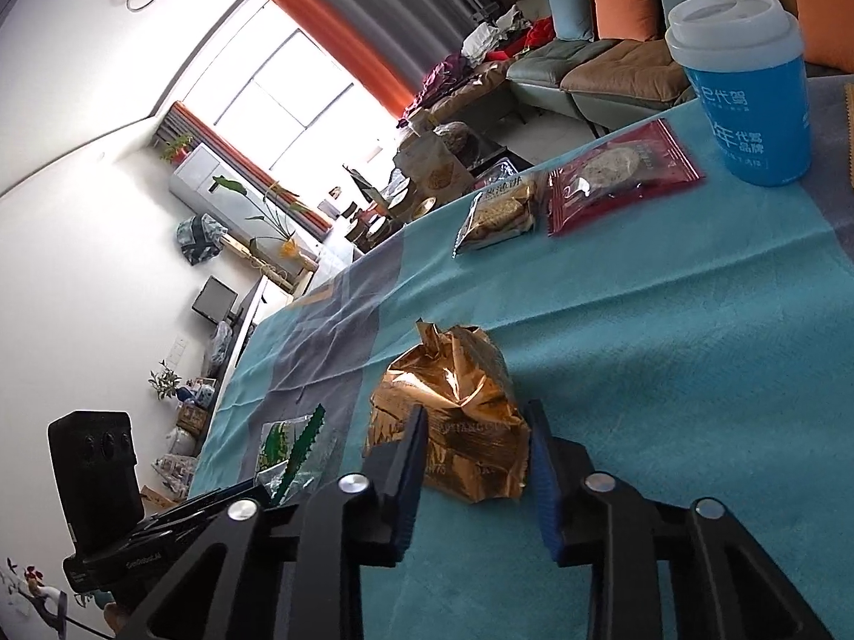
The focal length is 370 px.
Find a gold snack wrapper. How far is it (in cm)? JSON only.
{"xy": [457, 375], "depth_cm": 13.2}
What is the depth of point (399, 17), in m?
2.448
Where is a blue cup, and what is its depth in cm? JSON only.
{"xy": [730, 66], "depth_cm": 8.0}
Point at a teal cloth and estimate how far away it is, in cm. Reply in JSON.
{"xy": [703, 334], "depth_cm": 10.6}
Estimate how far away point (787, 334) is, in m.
0.085
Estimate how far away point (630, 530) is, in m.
0.060
